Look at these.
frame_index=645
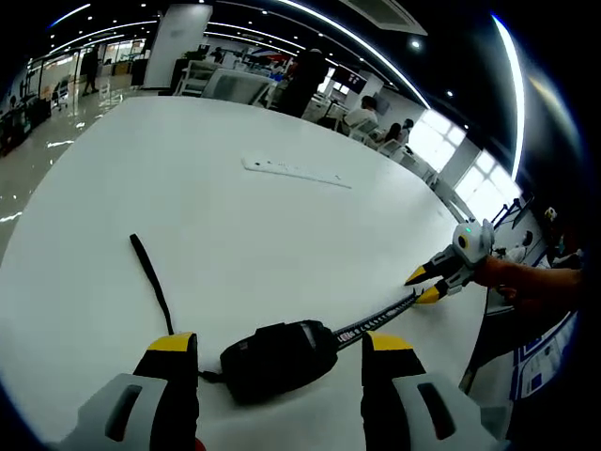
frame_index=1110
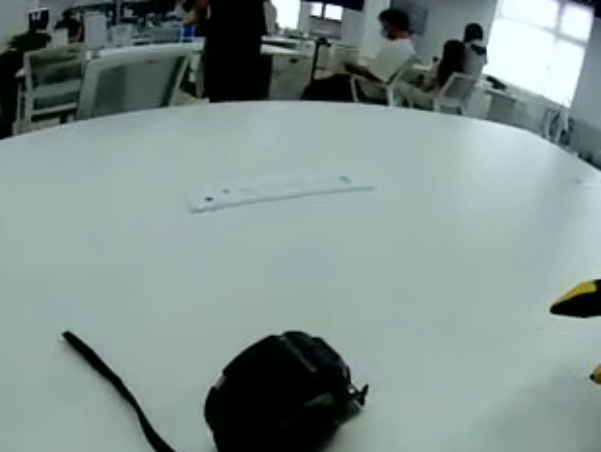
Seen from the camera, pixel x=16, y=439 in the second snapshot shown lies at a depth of 21.2 centimeters.
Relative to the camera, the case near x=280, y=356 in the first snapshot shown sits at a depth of 11.1 centimeters.
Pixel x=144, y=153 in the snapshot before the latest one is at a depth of 29.4 centimeters.
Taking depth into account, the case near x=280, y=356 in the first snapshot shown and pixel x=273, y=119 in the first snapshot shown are 79.6 centimeters apart.
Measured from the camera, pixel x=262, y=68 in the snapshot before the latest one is 356.0 centimeters away.
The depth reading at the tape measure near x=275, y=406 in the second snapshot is 19.9 centimeters.
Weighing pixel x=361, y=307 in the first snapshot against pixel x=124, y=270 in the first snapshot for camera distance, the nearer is pixel x=124, y=270 in the first snapshot.
